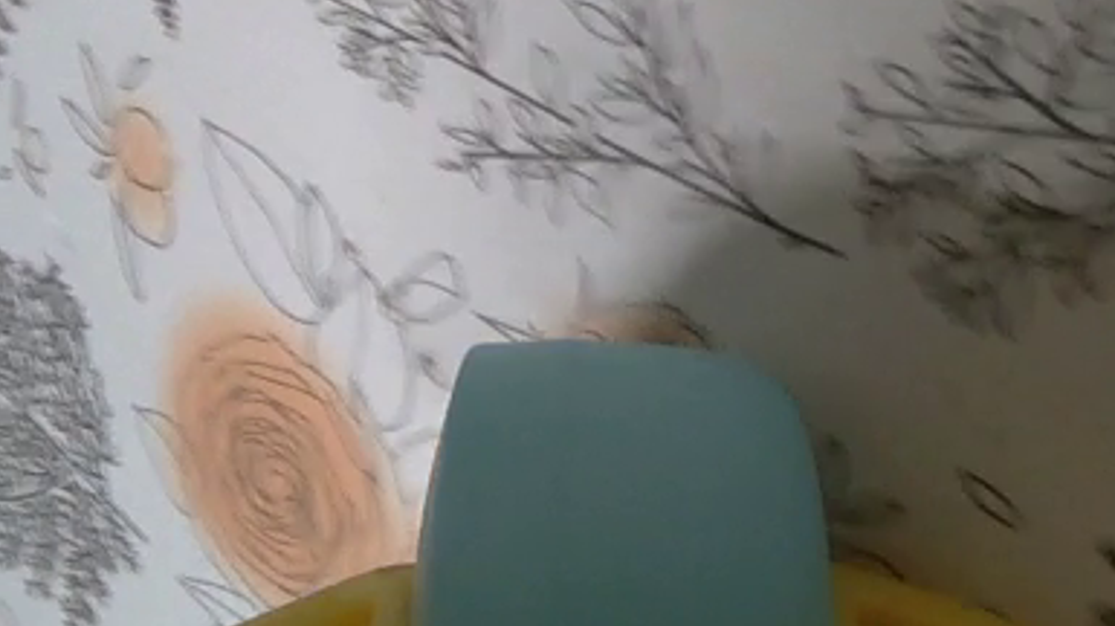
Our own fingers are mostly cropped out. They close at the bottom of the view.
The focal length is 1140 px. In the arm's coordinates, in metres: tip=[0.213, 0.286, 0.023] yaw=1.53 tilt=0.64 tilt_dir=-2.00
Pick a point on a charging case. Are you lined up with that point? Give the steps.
Charging case: at (621, 543)
Where the gripper would land, going straight down: (690, 554)
Error right in the image ~ 0.013 m (measured parallel to the ground, though from here the point appears left of the landing spot)
Error up in the image ~ 0.019 m
Image right, in the arm's axes = (cos(yaw), sin(yaw)) = (cos(1.53), sin(1.53)) = (0.041, 0.999)
Image up, in the arm's axes = (-sin(yaw), cos(yaw)) = (-0.999, 0.041)
Move = error right * image right + error up * image up = 0.013 * (0.041, 0.999) + 0.019 * (-0.999, 0.041) = (-0.018, 0.014) m
Goal = tip + move = (0.213, 0.286) + (-0.018, 0.014) = (0.195, 0.300) m
Distance to move = sqrt((-0.018)**2 + 0.014**2) = 0.023 m
Lined up (within 0.02 m)? 0.023 >= 0.02, so no
